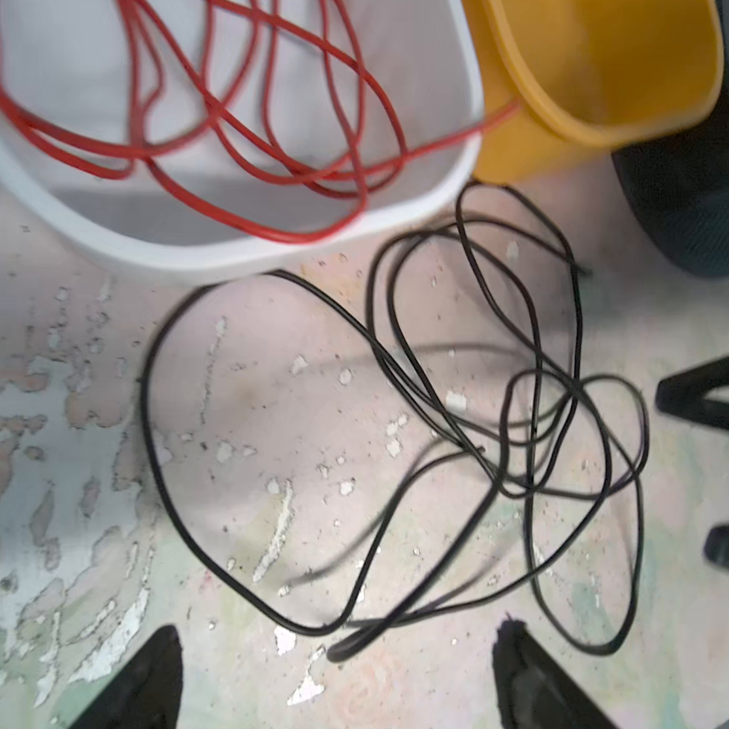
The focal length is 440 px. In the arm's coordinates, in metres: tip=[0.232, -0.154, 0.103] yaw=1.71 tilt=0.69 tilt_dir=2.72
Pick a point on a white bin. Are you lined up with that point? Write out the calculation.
White bin: pixel (419, 27)
Going straight down, the gripper lands at: (235, 543)
Gap right in the picture ≈ 0.056 m
Gap up in the picture ≈ 0.188 m
Picture right, in the arm's axes = (cos(yaw), sin(yaw)) = (cos(1.71), sin(1.71)) = (-0.139, 0.990)
Picture up, in the arm's axes = (-sin(yaw), cos(yaw)) = (-0.990, -0.139)
Move = gap right · picture right + gap up · picture up = 0.056 · (-0.139, 0.990) + 0.188 · (-0.990, -0.139) = (-0.194, 0.029) m
Target = tip + move = (0.232, -0.154) + (-0.194, 0.029) = (0.038, -0.125) m
Length of the move = √((-0.194)² + 0.029²) = 0.196 m
Lined up (within 0.02 m)? 0.196 ≥ 0.02, so no
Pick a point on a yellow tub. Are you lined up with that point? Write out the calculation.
Yellow tub: pixel (597, 37)
Going straight down, the gripper lands at: (235, 543)
Gap right in the picture ≈ 0.214 m
Gap up in the picture ≈ 0.270 m
Picture right, in the arm's axes = (cos(yaw), sin(yaw)) = (cos(1.71), sin(1.71)) = (-0.139, 0.990)
Picture up, in the arm's axes = (-sin(yaw), cos(yaw)) = (-0.990, -0.139)
Move = gap right · picture right + gap up · picture up = 0.214 · (-0.139, 0.990) + 0.270 · (-0.990, -0.139) = (-0.297, 0.174) m
Target = tip + move = (0.232, -0.154) + (-0.297, 0.174) = (-0.065, 0.020) m
Length of the move = √((-0.297)² + 0.174²) = 0.344 m
Lined up (within 0.02 m)? 0.344 ≥ 0.02, so no
